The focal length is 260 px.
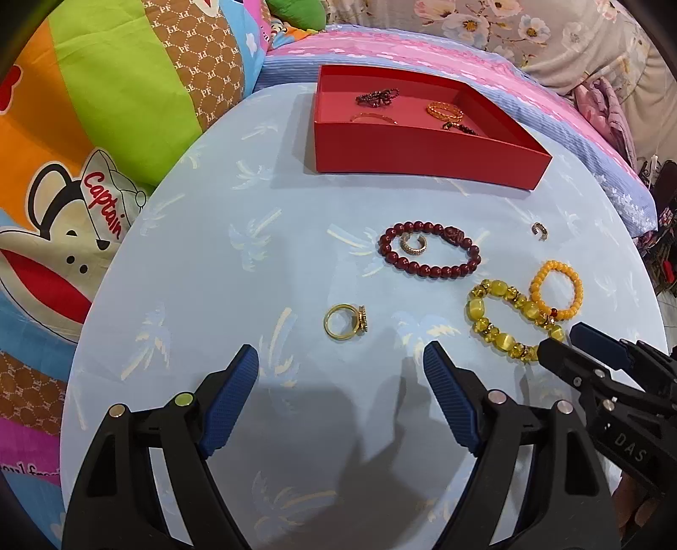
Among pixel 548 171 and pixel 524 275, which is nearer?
pixel 524 275

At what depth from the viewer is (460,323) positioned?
14.5 cm

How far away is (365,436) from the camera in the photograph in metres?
0.112

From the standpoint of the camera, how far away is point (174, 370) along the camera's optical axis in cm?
12.3

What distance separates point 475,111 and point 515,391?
0.379m

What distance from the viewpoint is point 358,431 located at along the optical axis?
0.113m

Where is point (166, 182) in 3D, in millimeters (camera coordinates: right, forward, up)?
(-175, 211, 95)

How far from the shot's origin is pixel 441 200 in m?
0.201

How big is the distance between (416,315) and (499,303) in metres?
0.064

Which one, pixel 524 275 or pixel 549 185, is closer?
pixel 524 275

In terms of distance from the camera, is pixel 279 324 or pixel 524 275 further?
pixel 524 275

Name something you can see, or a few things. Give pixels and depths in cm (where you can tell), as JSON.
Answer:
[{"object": "chunky yellow bracelet", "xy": [510, 322]}, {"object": "small hoop earring", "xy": [538, 231]}, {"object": "red tray", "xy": [423, 159], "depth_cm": 19.9}, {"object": "gold ring", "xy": [345, 323]}, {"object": "orange bead bracelet", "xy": [557, 290]}, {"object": "dark red bead bracelet", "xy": [430, 250]}]

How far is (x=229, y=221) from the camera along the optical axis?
0.598ft

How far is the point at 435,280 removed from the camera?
0.528ft

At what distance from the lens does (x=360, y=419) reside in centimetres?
11.7

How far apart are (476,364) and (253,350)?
12.3 centimetres

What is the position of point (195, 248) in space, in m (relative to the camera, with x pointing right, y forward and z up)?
(-0.104, 0.169, 0.020)

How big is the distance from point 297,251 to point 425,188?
12.5 cm
